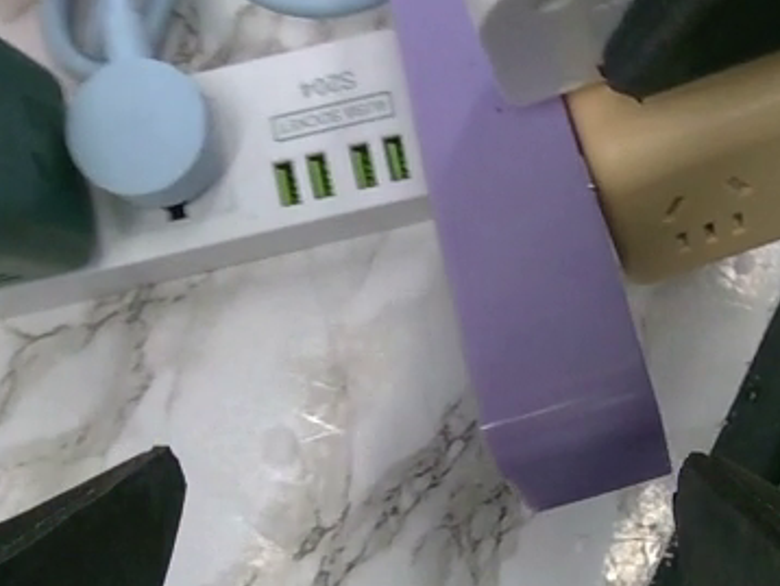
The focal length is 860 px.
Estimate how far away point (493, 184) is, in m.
0.165
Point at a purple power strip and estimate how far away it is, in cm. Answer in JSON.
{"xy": [571, 417], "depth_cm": 15.3}
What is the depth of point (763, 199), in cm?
18.1
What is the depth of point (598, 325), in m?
0.155
